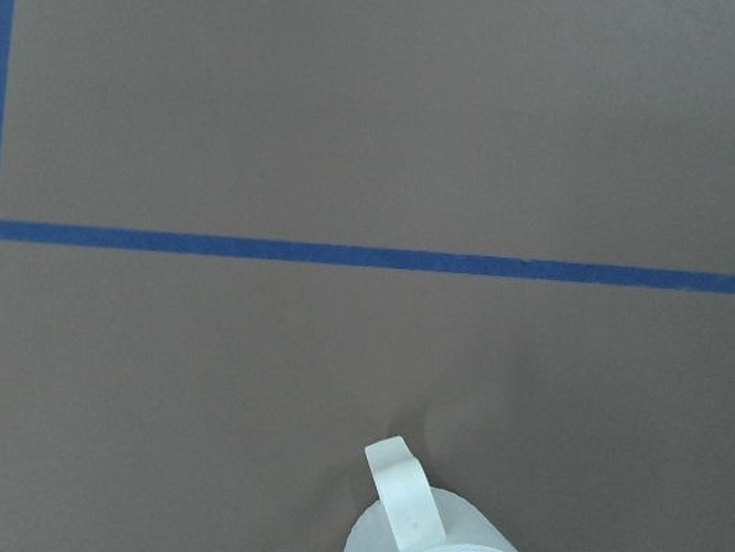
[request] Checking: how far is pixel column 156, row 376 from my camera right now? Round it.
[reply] 31 cm, roughly.
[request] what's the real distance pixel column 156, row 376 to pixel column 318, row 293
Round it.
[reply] Best guess: 9 cm.
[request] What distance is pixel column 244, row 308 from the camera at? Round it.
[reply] About 32 cm.
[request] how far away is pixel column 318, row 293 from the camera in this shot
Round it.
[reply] Close to 32 cm.
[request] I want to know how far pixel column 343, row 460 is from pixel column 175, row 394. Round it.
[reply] The distance is about 9 cm.
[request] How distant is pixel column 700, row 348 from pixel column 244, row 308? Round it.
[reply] It comes to 23 cm.
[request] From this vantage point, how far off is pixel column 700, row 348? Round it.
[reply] About 33 cm.
